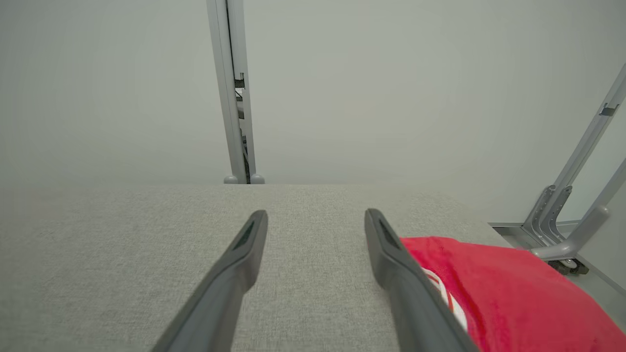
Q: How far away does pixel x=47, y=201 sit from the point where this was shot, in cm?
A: 32.0 centimetres.
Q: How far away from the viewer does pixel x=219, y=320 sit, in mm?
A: 64 millimetres.
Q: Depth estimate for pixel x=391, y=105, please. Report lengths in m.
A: 0.615 metres.
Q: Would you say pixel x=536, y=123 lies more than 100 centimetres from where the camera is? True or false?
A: False.
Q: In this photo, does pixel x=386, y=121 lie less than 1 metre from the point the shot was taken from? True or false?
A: True.
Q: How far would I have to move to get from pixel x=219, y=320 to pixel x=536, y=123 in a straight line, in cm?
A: 91.6 centimetres.
